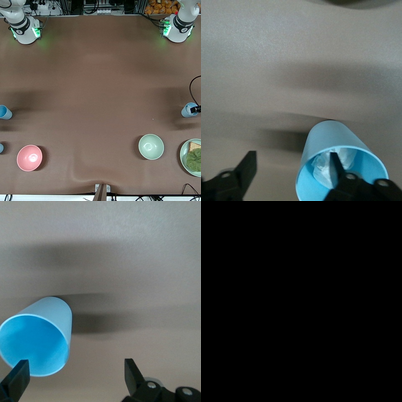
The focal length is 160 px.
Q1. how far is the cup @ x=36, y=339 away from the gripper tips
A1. 3.0 inches

